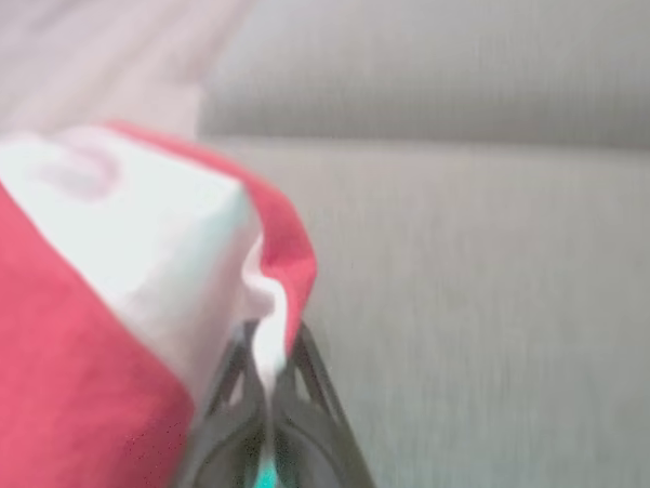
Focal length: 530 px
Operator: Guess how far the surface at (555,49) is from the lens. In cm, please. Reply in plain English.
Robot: The surface at (555,49) sits 43.4 cm from the camera.
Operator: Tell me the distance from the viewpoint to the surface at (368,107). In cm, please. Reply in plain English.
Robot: The depth of the surface at (368,107) is 45.2 cm.
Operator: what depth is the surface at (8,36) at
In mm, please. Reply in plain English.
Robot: The z-distance from the camera to the surface at (8,36) is 1537 mm.
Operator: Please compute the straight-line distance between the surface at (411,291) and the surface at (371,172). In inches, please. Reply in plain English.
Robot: The 3D distance between the surface at (411,291) and the surface at (371,172) comes to 3.5 in.
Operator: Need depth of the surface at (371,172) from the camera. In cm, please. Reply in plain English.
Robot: Along the camera's viewing axis, the surface at (371,172) is 28.3 cm out.
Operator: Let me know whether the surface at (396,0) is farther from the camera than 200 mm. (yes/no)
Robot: Yes.
